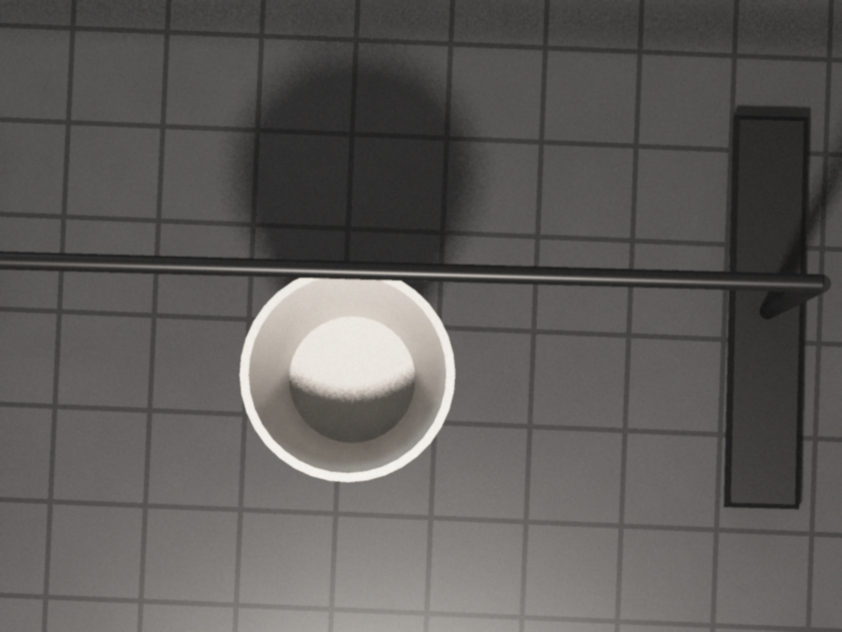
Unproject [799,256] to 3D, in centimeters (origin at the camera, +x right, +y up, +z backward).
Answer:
(15.4, 2.4, -139.5)

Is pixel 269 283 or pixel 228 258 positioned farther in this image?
pixel 269 283

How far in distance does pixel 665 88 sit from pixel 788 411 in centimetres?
14.2

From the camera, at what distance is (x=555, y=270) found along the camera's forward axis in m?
1.20

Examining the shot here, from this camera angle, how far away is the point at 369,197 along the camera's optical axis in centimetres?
140.9

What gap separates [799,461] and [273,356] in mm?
251

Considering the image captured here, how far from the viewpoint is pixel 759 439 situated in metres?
1.39

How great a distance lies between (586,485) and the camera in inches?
55.22

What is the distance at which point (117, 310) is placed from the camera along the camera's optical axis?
1.41 m

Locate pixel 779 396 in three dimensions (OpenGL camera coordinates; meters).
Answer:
(0.146, -0.033, -1.392)

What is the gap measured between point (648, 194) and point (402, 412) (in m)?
0.18

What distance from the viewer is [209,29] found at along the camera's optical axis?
4.633 ft

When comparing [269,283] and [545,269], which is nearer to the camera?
[545,269]

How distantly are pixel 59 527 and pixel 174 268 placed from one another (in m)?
0.24

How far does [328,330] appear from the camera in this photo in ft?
4.25

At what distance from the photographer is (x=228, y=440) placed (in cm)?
140.4

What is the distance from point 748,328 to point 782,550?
9.2 centimetres

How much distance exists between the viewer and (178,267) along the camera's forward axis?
47.06 inches

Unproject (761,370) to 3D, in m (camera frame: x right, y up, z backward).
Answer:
(0.139, -0.022, -1.392)

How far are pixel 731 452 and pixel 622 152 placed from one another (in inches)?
5.17

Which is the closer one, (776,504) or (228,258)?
(228,258)
